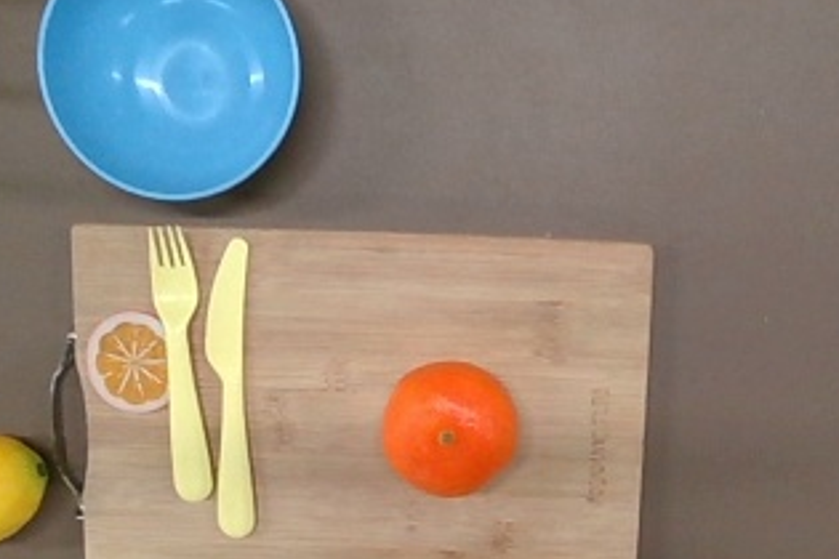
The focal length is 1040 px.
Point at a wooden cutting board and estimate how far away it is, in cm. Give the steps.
Position in the image: (539, 552)
Opposite edges: (85, 424), (642, 441)
Span in pixels = √((642 - 85)² + (441 - 424)²) = 557 px
Real span ≈ 32.5 cm
Depth = focal length · real span / span in pixels = 1040 · 32.5 / 557 = 60.7 cm
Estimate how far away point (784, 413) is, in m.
0.612
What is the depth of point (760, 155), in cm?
58.6
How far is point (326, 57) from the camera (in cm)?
57.7
